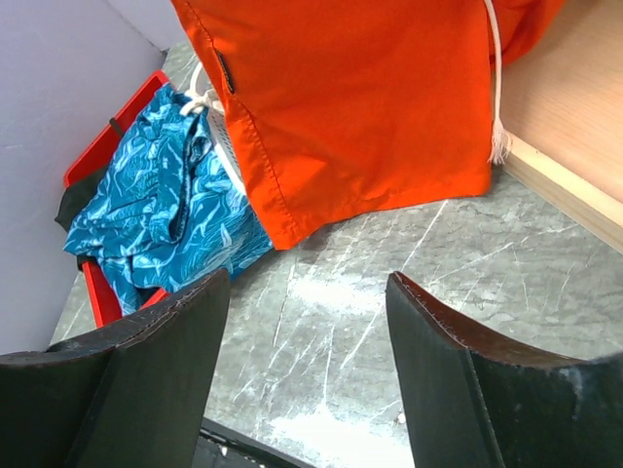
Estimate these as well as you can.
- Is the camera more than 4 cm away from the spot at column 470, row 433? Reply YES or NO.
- YES
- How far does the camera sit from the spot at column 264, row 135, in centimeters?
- Roughly 40.7 cm
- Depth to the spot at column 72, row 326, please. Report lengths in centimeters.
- Roughly 69.9 cm
